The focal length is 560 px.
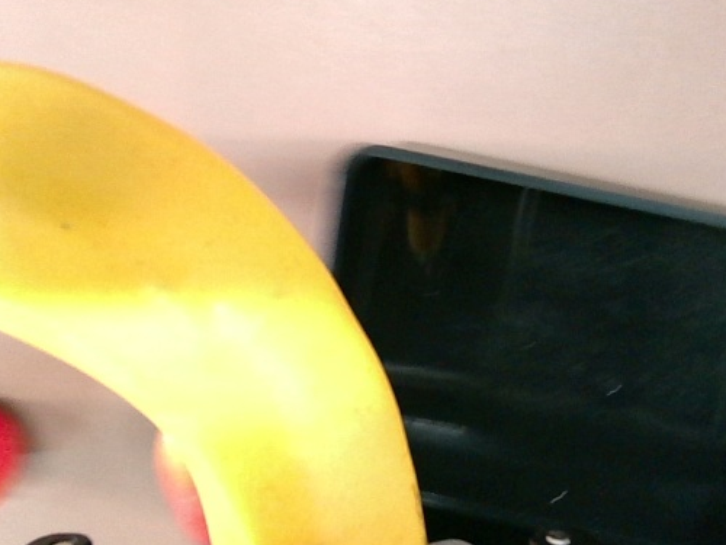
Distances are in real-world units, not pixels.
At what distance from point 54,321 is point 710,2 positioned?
0.961 ft

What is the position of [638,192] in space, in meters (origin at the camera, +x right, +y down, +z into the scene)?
(0.139, -0.040, 0.286)

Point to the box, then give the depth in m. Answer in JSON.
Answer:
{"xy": [593, 365], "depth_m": 0.318}

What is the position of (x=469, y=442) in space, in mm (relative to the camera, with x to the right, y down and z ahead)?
(66, 106, 346)

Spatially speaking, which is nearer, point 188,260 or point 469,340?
point 188,260

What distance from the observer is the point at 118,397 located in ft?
1.221

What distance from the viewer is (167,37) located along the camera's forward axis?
0.954 feet

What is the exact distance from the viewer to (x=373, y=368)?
0.110 metres

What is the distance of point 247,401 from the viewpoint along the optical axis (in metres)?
0.099

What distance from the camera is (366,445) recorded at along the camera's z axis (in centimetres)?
10.5

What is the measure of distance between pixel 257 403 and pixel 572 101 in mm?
239

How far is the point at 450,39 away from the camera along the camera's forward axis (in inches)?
10.80

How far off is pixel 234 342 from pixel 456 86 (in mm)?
221

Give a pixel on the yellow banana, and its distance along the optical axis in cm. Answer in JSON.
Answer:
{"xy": [202, 337], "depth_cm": 9.7}

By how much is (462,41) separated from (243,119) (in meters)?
0.118

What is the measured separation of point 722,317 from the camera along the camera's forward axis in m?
0.300

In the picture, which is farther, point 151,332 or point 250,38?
point 250,38

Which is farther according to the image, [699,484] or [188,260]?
[699,484]

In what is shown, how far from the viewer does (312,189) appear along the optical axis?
307 millimetres
